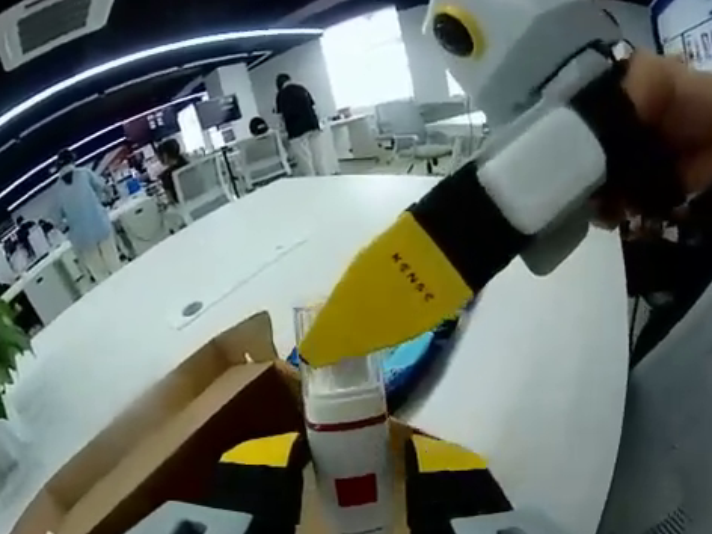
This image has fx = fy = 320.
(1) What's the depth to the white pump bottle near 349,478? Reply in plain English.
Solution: The white pump bottle near 349,478 sits 9.3 cm from the camera.
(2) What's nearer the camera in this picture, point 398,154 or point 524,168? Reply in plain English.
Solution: From the camera's viewpoint, the closer of point 398,154 and point 524,168 is point 524,168.
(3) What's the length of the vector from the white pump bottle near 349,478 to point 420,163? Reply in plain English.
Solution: Straight-line distance, the white pump bottle near 349,478 to point 420,163: 343.5 cm.
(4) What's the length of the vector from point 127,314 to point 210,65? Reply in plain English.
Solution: Point 127,314 and point 210,65 are 590.3 cm apart.
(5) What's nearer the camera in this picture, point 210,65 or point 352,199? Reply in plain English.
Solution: In the depth comparison of point 210,65 and point 352,199, the closer one is point 352,199.
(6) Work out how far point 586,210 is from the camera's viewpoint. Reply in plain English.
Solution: The distance from the camera to point 586,210 comes out to 7.3 cm.
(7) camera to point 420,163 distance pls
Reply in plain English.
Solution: The distance from the camera to point 420,163 comes out to 324.3 cm.
